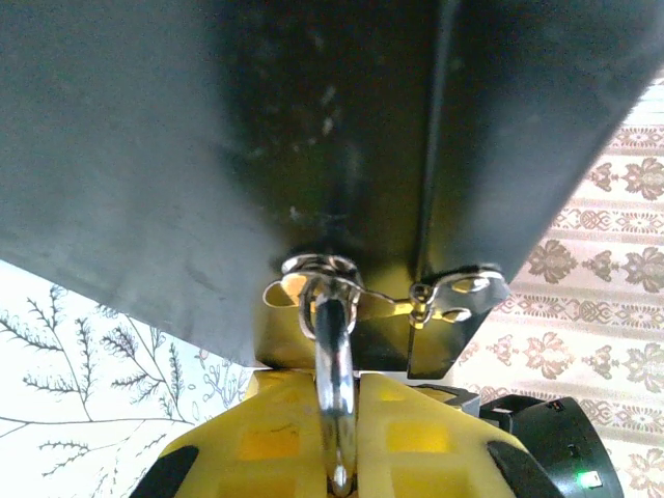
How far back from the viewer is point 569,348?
0.59 m

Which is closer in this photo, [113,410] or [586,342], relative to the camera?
[113,410]

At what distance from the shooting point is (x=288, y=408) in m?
0.07

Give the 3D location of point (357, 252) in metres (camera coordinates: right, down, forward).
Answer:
(0.004, 0.001, 0.071)

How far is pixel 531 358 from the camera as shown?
59.6cm

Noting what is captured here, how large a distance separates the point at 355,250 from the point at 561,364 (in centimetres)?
63.5

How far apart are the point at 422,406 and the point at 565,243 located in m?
0.64

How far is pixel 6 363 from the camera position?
0.09m

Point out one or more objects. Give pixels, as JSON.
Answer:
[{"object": "clasp", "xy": [436, 301]}]

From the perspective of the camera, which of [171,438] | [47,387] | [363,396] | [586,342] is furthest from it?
[586,342]

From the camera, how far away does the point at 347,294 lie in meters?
0.07

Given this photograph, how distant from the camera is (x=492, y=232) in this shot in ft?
0.21

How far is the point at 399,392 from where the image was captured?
0.08m

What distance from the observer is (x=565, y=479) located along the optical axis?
201 mm

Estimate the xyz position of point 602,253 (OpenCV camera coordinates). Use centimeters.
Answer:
(40.5, 0.6, 60.8)

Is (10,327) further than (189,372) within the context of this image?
No

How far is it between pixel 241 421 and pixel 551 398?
63.4cm

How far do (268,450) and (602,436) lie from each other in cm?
67.0
